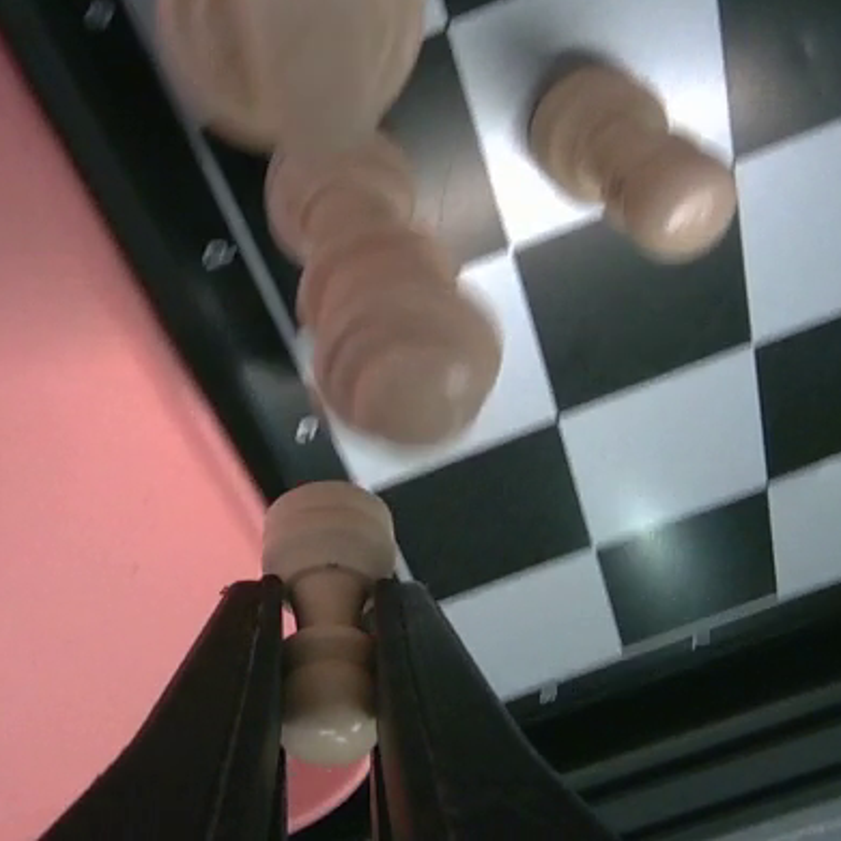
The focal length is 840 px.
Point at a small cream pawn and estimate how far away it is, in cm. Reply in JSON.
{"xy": [328, 530], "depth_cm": 9.6}
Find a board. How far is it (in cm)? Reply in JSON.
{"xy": [730, 442], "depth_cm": 13.8}
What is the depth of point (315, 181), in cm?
9.2
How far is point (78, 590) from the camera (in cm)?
15.4
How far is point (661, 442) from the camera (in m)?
0.136
